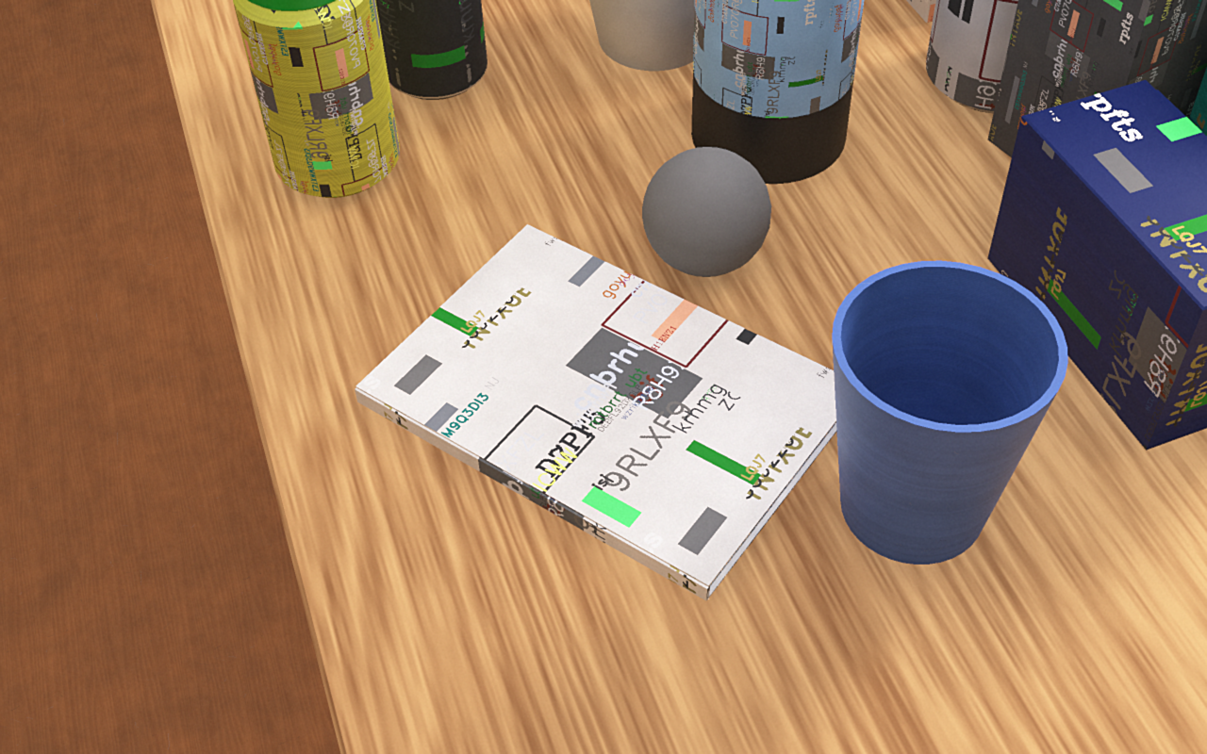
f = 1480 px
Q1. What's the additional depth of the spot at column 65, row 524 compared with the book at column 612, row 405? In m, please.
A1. Roughly 1.104 m.

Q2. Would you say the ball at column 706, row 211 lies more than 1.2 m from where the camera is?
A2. No.

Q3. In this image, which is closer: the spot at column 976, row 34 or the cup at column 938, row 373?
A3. The cup at column 938, row 373.

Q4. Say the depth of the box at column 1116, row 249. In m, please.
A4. Roughly 0.570 m.

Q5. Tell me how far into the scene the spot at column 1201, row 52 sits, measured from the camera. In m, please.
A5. Roughly 0.647 m.

